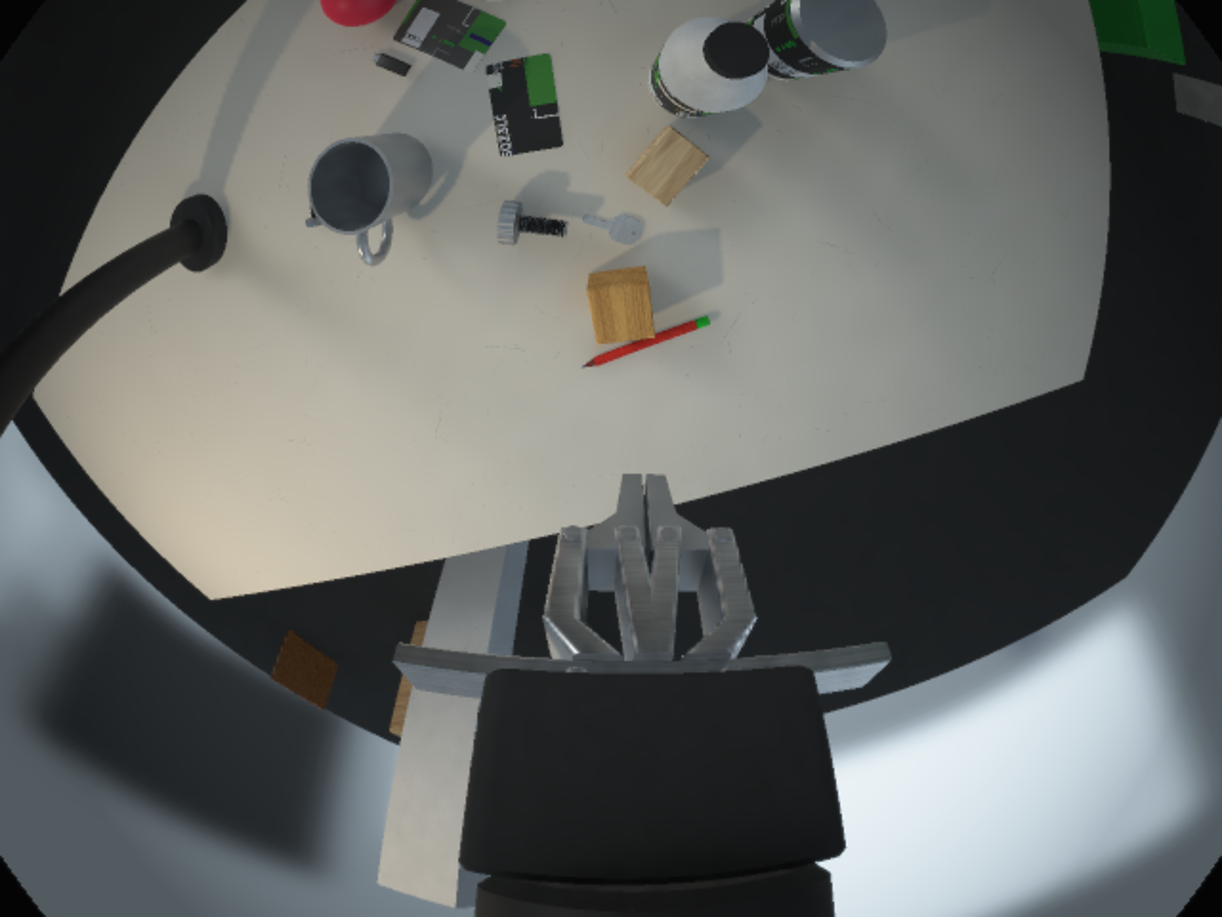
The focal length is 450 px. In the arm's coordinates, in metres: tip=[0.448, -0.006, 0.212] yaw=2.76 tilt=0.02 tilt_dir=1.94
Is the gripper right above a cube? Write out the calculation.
Cube: pixel (621, 304)
Going straight down, the gripper lands at: (623, 256)
Error right in the picture ≈ -0.002 m
Error up in the picture ≈ -0.028 m
Picture right, in the arm's axes = (cos(yaw), sin(yaw)) = (cos(2.76), sin(2.76)) = (-0.928, 0.372)
Picture up, in the arm's axes = (-sin(yaw), cos(yaw)) = (-0.372, -0.928)
Move = error right × picture right + error up × picture up = -0.002 × (-0.928, 0.372) + (-0.028) × (-0.372, -0.928) = (0.012, 0.025) m
New position = tip + move = (0.448, -0.006) + (0.012, 0.025) = (0.460, 0.019) m
Length of the move = √(0.012² + 0.025²) = 0.028 m
Lined up (within 0.02 m)? 0.028 ≥ 0.02, so no
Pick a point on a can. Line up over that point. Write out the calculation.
Can: pixel (820, 35)
Going straight down, the gripper lands at: (623, 256)
Error right in the picture ≈ 0.108 m
Error up in the picture ≈ 0.192 m
Picture right, in the arm's axes = (cos(yaw), sin(yaw)) = (cos(2.76), sin(2.76)) = (-0.928, 0.372)
Picture up, in the arm's axes = (-sin(yaw), cos(yaw)) = (-0.372, -0.928)
Move = error right × picture right + error up × picture up = 0.108 × (-0.928, 0.372) + 0.192 × (-0.372, -0.928) = (-0.172, -0.138) m
New position = tip + move = (0.448, -0.006) + (-0.172, -0.138) = (0.276, -0.144) m
Length of the move = √((-0.172)² + (-0.138)²) = 0.221 m
Already lined up (within 0.02 m)? 0.221 ≥ 0.02, so no
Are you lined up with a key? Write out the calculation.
Key: pixel (617, 228)
Going straight down, the gripper lands at: (623, 256)
Error right in the picture ≈ -0.006 m
Error up in the picture ≈ 0.028 m
Picture right, in the arm's axes = (cos(yaw), sin(yaw)) = (cos(2.76), sin(2.76)) = (-0.928, 0.372)
Picture up, in the arm's axes = (-sin(yaw), cos(yaw)) = (-0.372, -0.928)
Move = error right × picture right + error up × picture up = -0.006 × (-0.928, 0.372) + 0.028 × (-0.372, -0.928) = (-0.005, -0.028) m
New position = tip + move = (0.448, -0.006) + (-0.005, -0.028) = (0.443, -0.034) m
Length of the move = √((-0.005)² + (-0.028)²) = 0.028 m
Lined up (within 0.02 m)? 0.028 ≥ 0.02, so no
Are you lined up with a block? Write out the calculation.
Block: pixel (667, 165)
Going straight down, the gripper lands at: (623, 256)
Error right in the picture ≈ 0.031 m
Error up in the picture ≈ 0.088 m
Picture right, in the arm's axes = (cos(yaw), sin(yaw)) = (cos(2.76), sin(2.76)) = (-0.928, 0.372)
Picture up, in the arm's axes = (-sin(yaw), cos(yaw)) = (-0.372, -0.928)
Move = error right × picture right + error up × picture up = 0.031 × (-0.928, 0.372) + 0.088 × (-0.372, -0.928) = (-0.062, -0.070) m
New position = tip + move = (0.448, -0.006) + (-0.062, -0.070) = (0.386, -0.076) m
Length of the move = √((-0.062)² + (-0.070)²) = 0.094 m
Lined up (within 0.02 m)? 0.094 ≥ 0.02, so no
